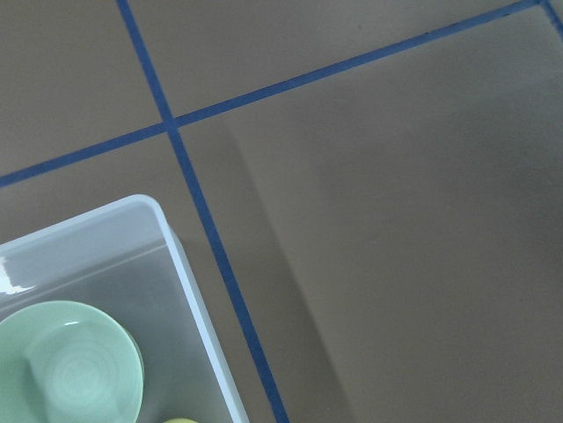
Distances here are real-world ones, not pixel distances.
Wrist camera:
Calculate the distance from the point at (230,285) to the point at (369,185). 0.145 m
Taking depth into account, what's the distance between the point at (240,174) and the point at (156,84)? 0.108 m
What's the depth to the point at (313,270)? 0.340 m
Guess how far the point at (240,174) is from the lens. 0.347 m
Estimate the distance from the camera to the point at (156,84). 0.354 m
Any idea how far the point at (423,212) is from the point at (313,270)? 0.108 m
